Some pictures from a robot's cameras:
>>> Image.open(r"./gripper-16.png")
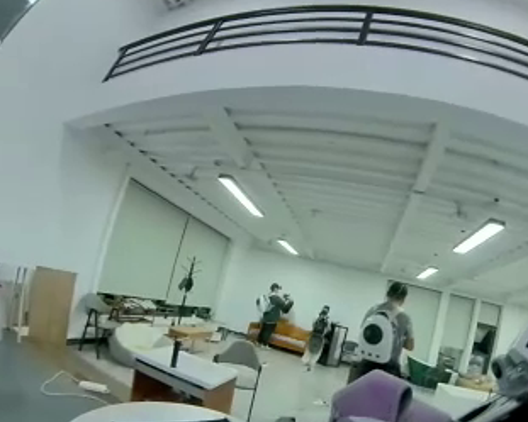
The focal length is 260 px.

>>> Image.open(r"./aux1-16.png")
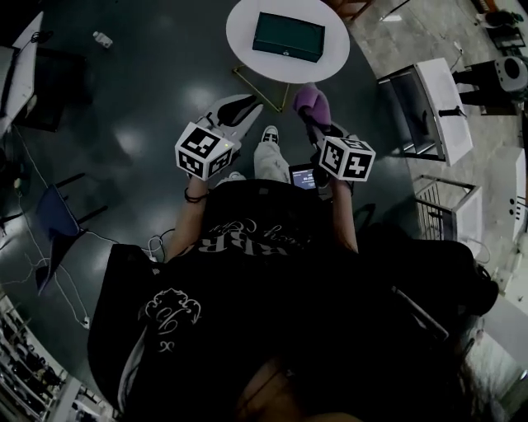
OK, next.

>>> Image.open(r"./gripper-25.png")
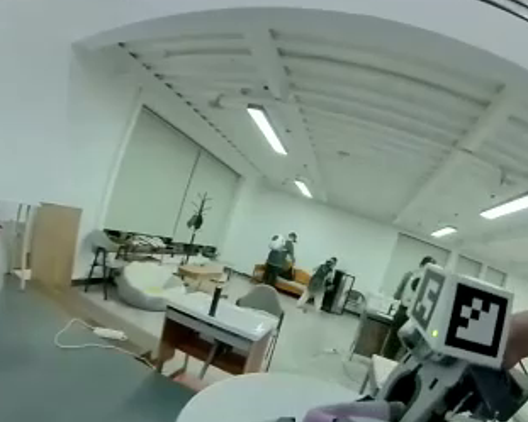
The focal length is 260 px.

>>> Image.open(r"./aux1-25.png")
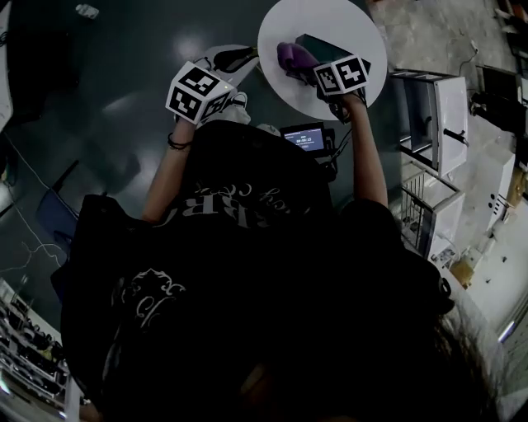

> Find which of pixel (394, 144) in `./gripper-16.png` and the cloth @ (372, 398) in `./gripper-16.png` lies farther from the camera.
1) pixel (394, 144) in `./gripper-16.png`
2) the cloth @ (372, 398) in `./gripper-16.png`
1)
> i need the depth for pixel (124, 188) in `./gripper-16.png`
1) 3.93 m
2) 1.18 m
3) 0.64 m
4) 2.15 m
1)
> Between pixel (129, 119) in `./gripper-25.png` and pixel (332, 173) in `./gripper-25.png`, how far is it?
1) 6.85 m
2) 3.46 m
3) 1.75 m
2)
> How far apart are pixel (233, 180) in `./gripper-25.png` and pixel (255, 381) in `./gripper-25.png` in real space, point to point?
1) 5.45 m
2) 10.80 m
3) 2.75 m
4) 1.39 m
1)
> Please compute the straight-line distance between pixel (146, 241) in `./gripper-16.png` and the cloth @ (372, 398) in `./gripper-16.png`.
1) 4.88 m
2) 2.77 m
1)
